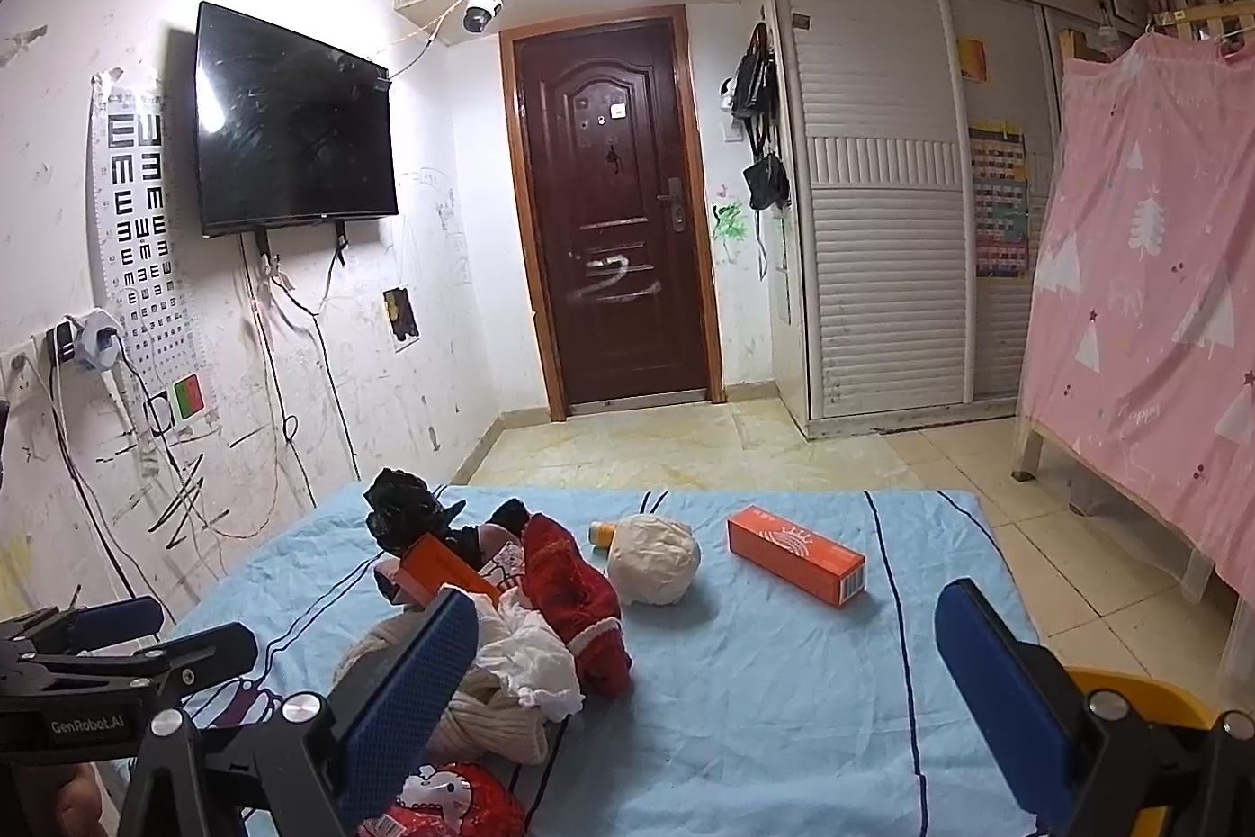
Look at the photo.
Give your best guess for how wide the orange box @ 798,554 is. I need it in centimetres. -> Maybe 3.4 cm.
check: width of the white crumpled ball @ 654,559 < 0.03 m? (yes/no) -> no
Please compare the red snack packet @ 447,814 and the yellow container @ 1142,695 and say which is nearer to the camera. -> The red snack packet is in front.
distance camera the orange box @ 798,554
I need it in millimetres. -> Close to 304 mm.
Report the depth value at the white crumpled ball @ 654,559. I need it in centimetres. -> Around 30.1 cm.
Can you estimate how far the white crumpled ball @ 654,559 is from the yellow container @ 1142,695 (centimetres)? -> ~39.0 cm
